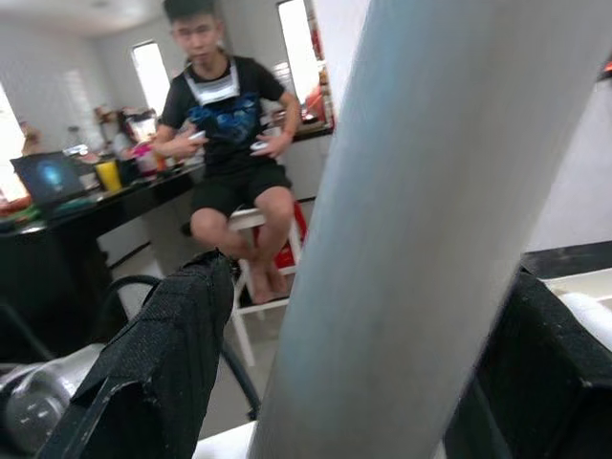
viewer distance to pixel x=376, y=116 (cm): 6.4
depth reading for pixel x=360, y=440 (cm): 7.0
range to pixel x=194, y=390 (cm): 7.7
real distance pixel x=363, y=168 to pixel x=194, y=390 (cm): 5.4
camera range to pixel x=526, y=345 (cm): 7.1
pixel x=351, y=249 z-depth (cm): 6.7
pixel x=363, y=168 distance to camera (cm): 6.5
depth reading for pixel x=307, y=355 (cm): 7.4
